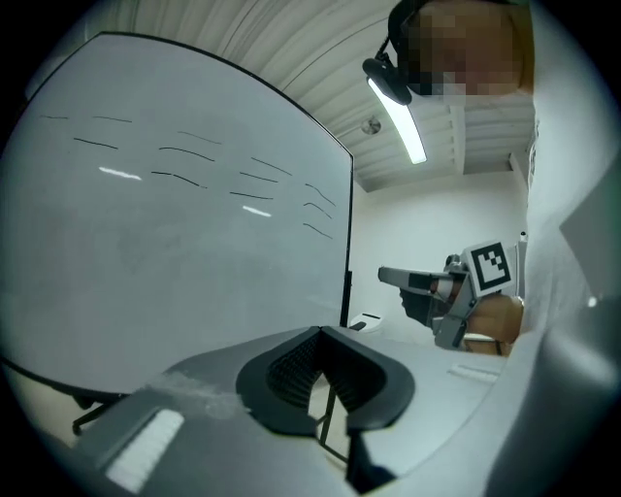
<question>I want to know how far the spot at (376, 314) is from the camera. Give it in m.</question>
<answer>1.98 m</answer>
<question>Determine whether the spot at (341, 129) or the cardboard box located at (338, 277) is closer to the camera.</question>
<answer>not in this picture</answer>
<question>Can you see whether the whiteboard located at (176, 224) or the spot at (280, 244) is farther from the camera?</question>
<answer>the spot at (280, 244)</answer>
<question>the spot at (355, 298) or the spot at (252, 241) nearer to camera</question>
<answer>the spot at (252, 241)</answer>
